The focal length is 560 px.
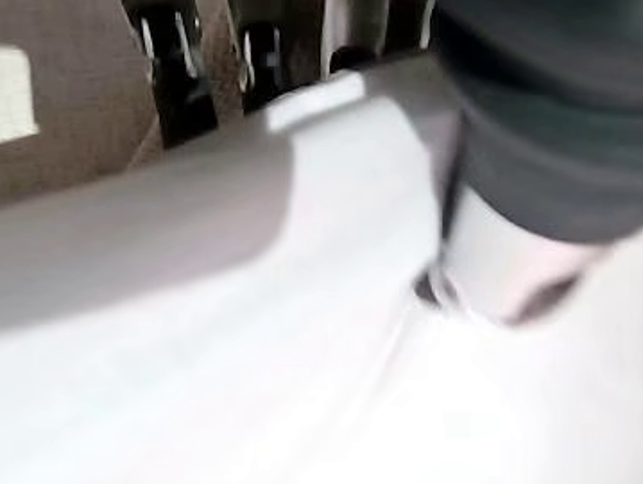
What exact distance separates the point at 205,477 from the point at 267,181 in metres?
0.064

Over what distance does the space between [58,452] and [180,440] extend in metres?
0.022

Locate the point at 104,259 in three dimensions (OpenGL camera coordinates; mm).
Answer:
(-35, -3, -87)

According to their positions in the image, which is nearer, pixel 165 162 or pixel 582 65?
pixel 582 65

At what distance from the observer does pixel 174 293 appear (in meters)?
0.093

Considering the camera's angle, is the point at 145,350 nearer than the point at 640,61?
No

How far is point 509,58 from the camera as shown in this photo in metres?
0.067

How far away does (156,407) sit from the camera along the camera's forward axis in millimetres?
101

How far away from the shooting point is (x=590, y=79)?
6.2 centimetres

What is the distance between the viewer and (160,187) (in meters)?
0.093

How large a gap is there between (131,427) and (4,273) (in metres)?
0.036

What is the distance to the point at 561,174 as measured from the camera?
7.6 cm

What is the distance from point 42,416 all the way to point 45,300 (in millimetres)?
21

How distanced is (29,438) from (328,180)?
65mm

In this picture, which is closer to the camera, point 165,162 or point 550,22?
point 550,22

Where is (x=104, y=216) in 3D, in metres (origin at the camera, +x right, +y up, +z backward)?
(-0.036, 0.004, -0.090)

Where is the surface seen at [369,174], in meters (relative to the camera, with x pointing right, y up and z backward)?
(0.008, 0.012, -0.097)

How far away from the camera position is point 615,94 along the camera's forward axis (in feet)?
0.205

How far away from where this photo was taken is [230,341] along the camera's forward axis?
0.102 meters

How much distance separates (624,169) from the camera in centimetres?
7.2

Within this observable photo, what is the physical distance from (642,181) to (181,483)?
0.096 meters
